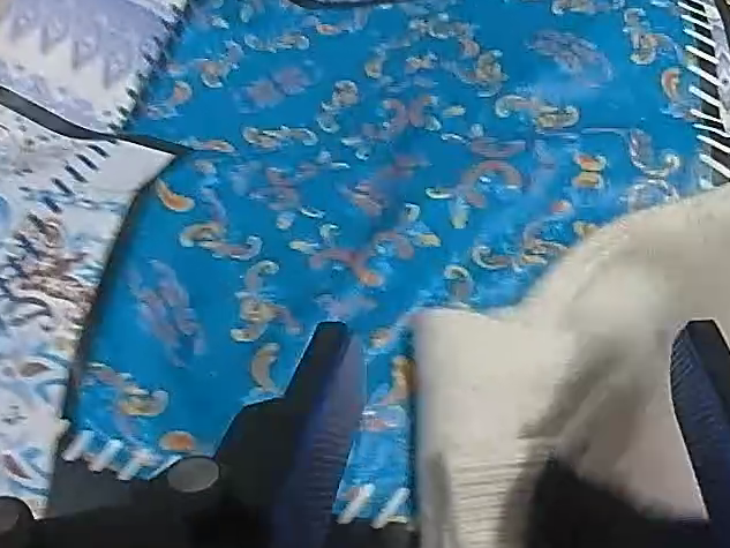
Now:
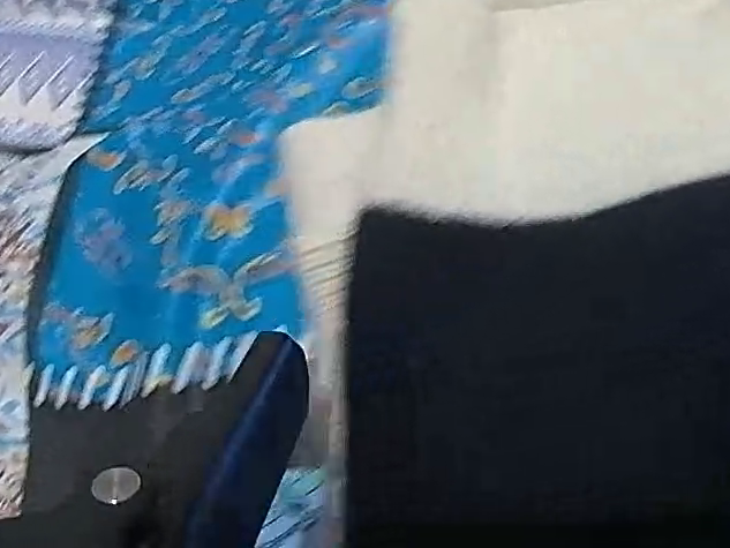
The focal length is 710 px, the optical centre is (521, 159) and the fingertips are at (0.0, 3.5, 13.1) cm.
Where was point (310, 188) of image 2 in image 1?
[454, 387]
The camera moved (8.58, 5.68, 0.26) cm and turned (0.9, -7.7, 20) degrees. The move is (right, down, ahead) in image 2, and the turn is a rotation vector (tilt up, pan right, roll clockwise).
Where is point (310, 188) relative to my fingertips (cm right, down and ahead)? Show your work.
Same point in image 1: (454, 387)
Lens distortion: small
Corrected for the turn = (454, 387) rotated by (-0.9, 7.7, -20) degrees = (632, 393)
Parallax in x = 632 - 310 = 322 px
Pixels from centre = 632 - 521 = 111 px
Depth = (focal length × move right - pixels from centre × move ahead) / parallax = (710 × 8.58 - 111 × 0.26) / 322 = (6091.8 - 28.86) / 322 = 6062.94 / 322 = 18.8 cm
Right of the camera ≈ -5.8 cm
Down from the camera ≈ 0.8 cm
Offset = (right, down, depth) - fingertips = (-5.8, 0.8, 18.8) - (0.0, 3.5, 13.1) = (-5.8, -2.7, 5.7) cm
Between the fingers? no
